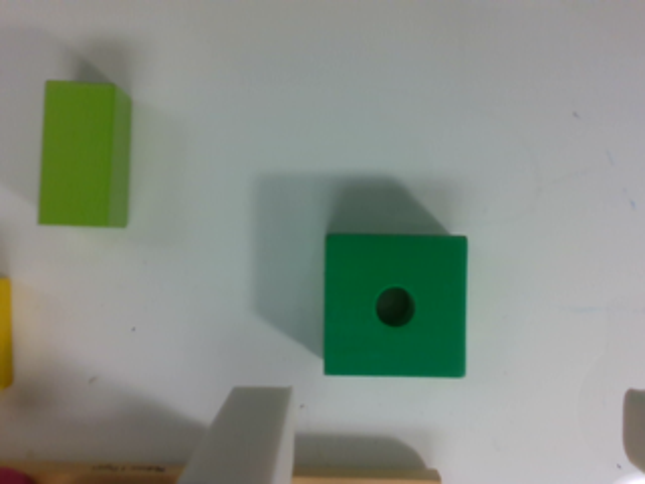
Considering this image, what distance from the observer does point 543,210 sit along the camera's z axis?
0.948 ft

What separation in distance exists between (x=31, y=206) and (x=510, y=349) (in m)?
0.23

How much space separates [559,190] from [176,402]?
203 millimetres

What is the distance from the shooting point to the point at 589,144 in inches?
11.35

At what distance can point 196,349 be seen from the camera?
289 millimetres

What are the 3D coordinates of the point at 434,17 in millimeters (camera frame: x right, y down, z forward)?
(51, -103, 286)

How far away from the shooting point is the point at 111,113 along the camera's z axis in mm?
259

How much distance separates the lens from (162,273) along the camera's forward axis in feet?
0.94

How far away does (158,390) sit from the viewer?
11.38 inches

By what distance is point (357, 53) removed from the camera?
0.29m

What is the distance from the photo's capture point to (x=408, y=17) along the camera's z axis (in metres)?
0.29

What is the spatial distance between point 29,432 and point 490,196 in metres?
0.24

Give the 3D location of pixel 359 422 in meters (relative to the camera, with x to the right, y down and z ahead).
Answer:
(0.017, 0.085, 0.290)

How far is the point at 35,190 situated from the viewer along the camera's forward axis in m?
0.29

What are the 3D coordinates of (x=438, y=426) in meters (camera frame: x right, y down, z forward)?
(0.054, 0.087, 0.291)

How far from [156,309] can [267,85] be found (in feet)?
0.38

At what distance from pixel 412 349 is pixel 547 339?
0.242 ft

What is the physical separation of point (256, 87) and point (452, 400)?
172 mm
